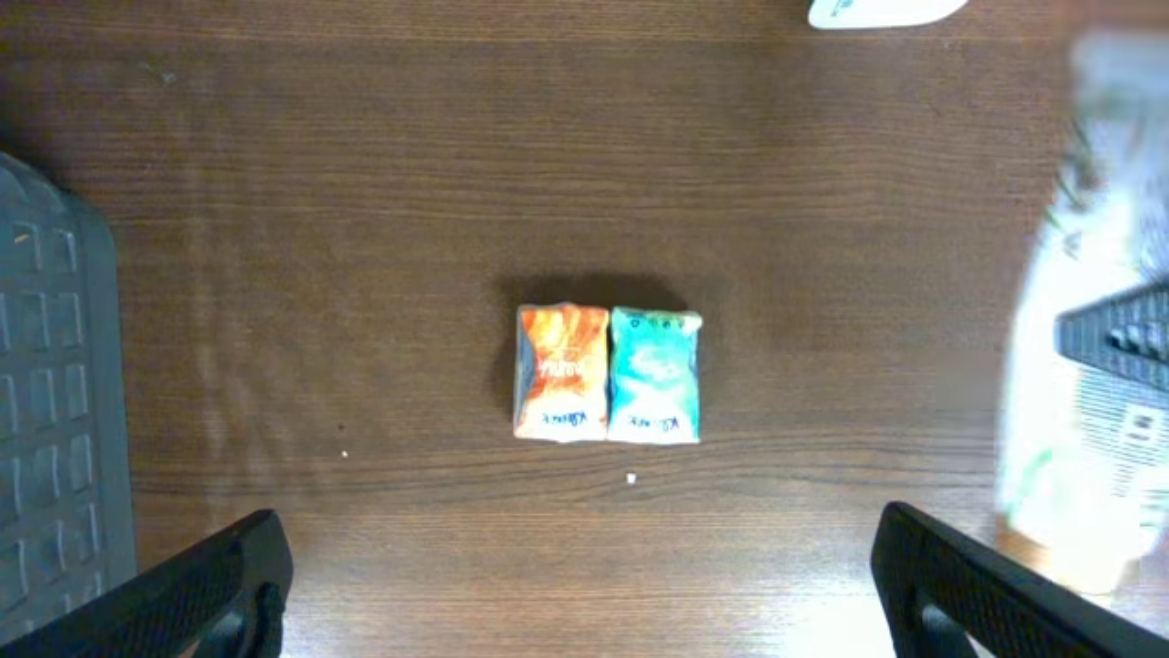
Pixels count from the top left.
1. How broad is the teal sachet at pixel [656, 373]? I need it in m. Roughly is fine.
The teal sachet at pixel [656, 373]: about 0.05 m.
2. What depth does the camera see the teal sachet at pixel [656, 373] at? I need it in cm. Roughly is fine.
33 cm.
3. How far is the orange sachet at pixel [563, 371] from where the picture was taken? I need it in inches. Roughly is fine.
Roughly 13 in.
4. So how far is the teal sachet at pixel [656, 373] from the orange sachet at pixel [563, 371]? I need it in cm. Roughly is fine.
They're about 5 cm apart.
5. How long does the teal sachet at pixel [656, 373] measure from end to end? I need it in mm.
My estimate is 73 mm.
